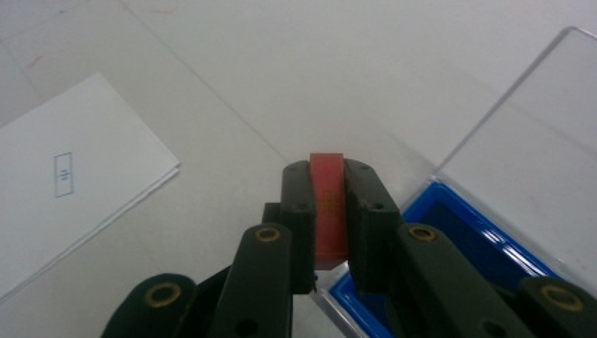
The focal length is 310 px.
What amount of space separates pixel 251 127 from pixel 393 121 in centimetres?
9.3

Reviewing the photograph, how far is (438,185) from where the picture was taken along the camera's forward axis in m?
0.159

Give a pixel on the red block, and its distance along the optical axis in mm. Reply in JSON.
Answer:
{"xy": [328, 210], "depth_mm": 94}

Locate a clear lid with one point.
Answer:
(535,133)

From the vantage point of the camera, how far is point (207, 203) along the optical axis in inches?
6.91

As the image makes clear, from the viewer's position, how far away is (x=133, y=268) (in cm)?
16.0

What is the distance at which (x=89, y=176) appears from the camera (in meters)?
0.184

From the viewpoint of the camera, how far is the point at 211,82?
217mm

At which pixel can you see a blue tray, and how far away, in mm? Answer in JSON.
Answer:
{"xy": [486, 247], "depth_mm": 147}

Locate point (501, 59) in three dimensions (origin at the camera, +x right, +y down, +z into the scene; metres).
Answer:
(0.151, -0.080, 0.224)

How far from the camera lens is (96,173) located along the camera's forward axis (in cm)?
18.5

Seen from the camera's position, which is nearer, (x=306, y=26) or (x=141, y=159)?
(x=141, y=159)

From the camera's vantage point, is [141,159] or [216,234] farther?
[141,159]

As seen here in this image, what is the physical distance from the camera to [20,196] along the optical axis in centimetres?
17.9

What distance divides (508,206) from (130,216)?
0.215 m

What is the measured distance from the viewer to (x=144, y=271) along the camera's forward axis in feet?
0.521

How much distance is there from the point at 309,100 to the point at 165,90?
0.331 feet

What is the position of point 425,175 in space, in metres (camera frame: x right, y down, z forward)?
(0.076, 0.004, 0.182)

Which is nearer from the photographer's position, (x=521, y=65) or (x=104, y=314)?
(x=104, y=314)

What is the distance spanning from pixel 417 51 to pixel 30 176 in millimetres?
273
